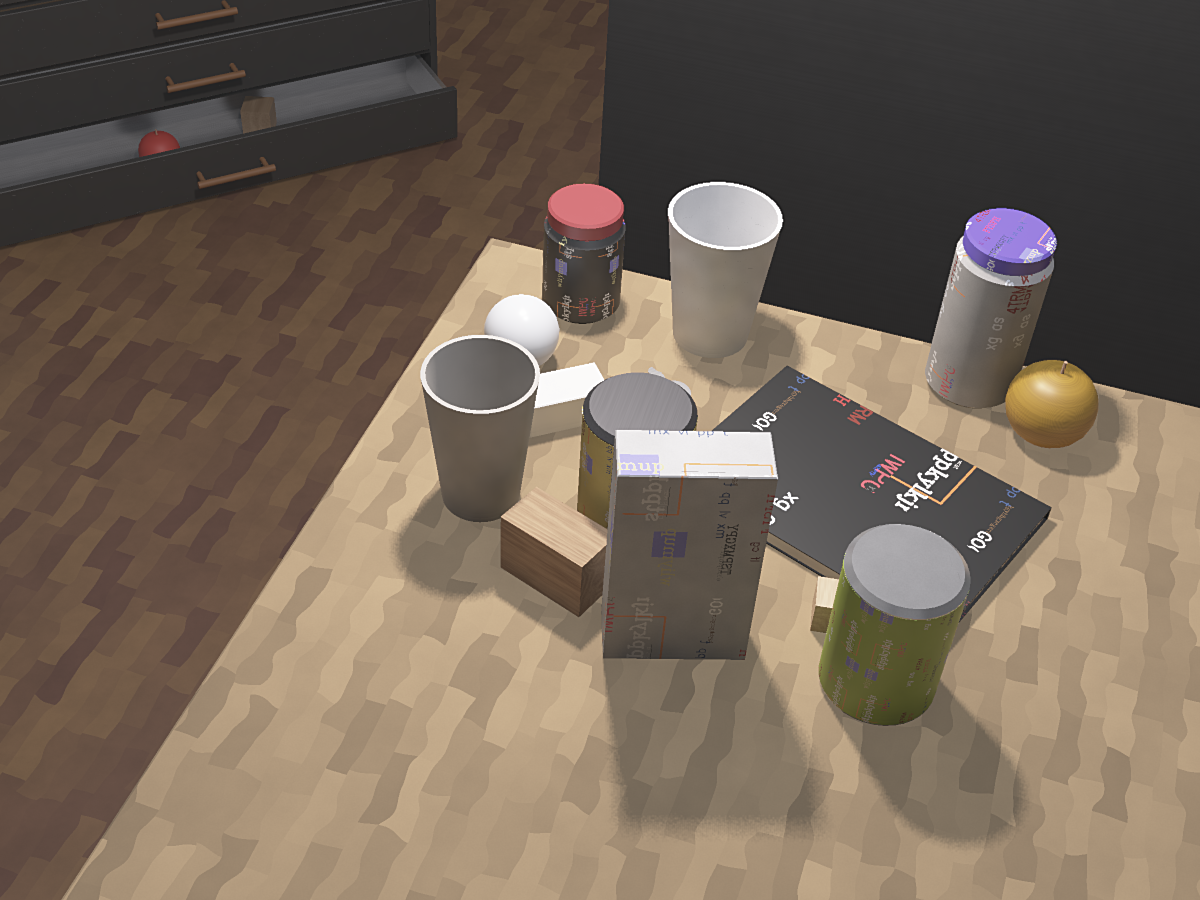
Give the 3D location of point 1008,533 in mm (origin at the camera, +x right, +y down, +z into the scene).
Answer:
(280, 57, 1065)

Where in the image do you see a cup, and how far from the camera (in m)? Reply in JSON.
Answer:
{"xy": [718, 273], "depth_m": 1.133}

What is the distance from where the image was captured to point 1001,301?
3.596ft

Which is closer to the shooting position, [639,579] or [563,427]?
[639,579]

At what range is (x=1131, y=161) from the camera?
4.756ft

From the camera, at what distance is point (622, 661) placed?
985mm

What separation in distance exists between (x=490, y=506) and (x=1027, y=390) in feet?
1.294

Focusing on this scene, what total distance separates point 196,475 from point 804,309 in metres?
0.837

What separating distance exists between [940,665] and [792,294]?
800mm

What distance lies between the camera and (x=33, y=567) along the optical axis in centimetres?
189.1

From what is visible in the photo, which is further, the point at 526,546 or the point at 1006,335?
the point at 1006,335

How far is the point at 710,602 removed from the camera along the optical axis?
94.9cm

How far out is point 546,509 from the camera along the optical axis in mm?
1009

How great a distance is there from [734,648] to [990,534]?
0.211 m

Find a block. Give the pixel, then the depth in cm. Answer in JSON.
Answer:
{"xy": [554, 550], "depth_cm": 98.4}

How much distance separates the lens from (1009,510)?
42.55 inches

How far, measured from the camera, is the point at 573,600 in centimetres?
100.2

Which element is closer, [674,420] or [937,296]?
[674,420]

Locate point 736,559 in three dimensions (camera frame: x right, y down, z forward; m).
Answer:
(0.081, 0.065, 0.922)
